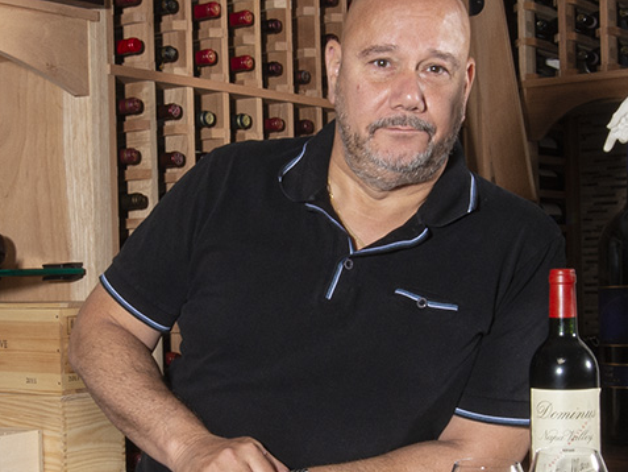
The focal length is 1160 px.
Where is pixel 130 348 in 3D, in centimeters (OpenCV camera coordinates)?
(-27, 17, 172)

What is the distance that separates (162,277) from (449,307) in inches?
17.0

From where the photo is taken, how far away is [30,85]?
8.40ft

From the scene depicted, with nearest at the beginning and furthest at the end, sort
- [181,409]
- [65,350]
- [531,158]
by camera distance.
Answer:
1. [181,409]
2. [65,350]
3. [531,158]

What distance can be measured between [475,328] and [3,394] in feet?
3.73

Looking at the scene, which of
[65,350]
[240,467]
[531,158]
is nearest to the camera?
[240,467]

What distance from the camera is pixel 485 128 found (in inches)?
138

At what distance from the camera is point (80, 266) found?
97.0 inches

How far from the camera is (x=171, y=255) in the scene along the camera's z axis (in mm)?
1722

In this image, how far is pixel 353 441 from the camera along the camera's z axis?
1.61 meters

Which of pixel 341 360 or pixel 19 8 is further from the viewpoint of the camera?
pixel 19 8

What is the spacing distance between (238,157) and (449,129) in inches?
13.0

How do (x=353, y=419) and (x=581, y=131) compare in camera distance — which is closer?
(x=353, y=419)

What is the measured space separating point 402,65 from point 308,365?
0.44 metres

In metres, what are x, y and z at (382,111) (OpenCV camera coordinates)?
(0.10, -0.18, 1.65)

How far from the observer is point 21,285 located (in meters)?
2.59

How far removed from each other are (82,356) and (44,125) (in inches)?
36.5

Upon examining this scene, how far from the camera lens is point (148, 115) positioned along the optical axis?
261cm

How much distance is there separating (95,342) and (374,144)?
0.51 metres

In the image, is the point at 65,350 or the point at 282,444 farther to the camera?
the point at 65,350

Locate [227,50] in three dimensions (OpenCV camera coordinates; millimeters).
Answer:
(-213, -456, 2879)

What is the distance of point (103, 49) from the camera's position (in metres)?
2.51

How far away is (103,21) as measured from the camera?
2522 millimetres
